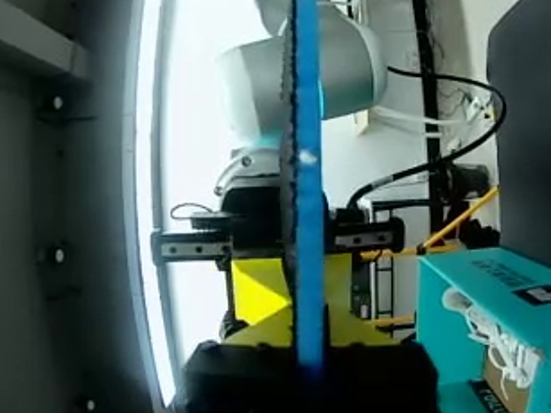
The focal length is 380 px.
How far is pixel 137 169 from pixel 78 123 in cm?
83.3

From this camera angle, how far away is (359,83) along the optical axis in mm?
353

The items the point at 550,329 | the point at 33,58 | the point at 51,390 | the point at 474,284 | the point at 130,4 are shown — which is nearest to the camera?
the point at 550,329

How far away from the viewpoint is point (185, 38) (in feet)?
10.569

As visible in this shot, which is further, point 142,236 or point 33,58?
point 142,236

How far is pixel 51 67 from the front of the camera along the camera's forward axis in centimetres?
243.5

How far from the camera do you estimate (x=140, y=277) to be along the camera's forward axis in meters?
2.958

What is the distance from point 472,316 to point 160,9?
365.7 cm

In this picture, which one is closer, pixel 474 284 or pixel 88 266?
pixel 474 284

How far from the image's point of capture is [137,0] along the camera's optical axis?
9.243 ft

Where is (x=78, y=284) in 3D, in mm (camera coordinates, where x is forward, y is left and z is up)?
(3196, 1880, -773)

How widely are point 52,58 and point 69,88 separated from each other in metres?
0.647

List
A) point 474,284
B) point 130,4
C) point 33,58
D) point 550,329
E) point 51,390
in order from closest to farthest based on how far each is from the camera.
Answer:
point 550,329 < point 474,284 < point 33,58 < point 51,390 < point 130,4

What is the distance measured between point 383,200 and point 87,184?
2626mm

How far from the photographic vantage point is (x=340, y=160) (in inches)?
123.38

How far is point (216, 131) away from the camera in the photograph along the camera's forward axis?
10.564 feet

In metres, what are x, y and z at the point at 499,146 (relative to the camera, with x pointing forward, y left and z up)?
(0.567, -0.388, 0.098)

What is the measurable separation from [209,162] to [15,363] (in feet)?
7.936

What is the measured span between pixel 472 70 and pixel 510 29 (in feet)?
6.798

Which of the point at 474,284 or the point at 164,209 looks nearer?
the point at 474,284

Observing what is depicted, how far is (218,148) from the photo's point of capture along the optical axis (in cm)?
322.4

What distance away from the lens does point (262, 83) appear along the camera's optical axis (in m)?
0.348

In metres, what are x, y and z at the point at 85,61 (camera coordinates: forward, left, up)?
(2.839, 1.701, 1.208)
